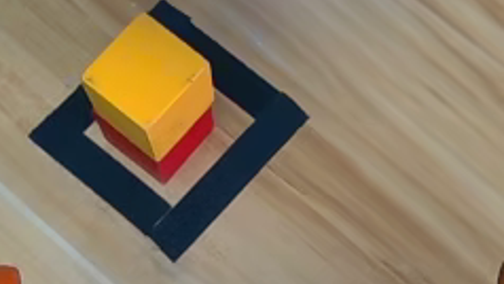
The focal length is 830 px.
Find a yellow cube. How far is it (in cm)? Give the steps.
Position in the image: (151, 90)
Endpoints: (108, 46), (192, 124)
Apparent span = √((192 − 108)² + (124 − 46)²) = 115 px
True span ≈ 5.0 cm
Depth = focal length × true span / apparent span = 830 × 5.0 / 115 = 36.1 cm
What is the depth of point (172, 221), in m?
0.415
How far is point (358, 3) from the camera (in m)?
0.440
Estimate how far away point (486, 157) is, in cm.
41.9
